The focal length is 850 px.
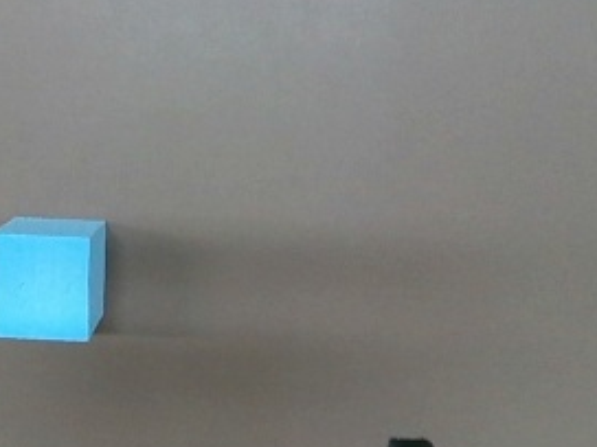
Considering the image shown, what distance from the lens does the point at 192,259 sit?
1.783 feet

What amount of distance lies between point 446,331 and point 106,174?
238 millimetres

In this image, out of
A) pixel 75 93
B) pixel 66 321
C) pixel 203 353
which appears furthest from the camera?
pixel 203 353

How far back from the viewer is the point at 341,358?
1.847 feet

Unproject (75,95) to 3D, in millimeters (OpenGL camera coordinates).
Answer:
(-140, 80, -518)

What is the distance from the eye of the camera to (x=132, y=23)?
513 millimetres

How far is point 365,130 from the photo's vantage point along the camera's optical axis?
538 millimetres

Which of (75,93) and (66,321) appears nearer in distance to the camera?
(66,321)

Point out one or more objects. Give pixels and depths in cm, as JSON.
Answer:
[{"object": "light blue block", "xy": [47, 283], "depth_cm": 47.7}]

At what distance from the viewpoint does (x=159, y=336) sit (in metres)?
0.55

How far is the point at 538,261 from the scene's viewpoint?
56.3 cm

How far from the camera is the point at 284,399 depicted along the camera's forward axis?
0.56m

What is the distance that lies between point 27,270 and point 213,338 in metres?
0.14

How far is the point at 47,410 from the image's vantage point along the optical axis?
21.78 inches

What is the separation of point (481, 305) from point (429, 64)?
15.7cm

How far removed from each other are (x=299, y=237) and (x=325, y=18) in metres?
0.14

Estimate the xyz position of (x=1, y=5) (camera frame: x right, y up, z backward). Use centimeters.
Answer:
(-18.5, 13.6, -50.3)

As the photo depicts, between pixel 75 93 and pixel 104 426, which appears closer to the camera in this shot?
pixel 75 93
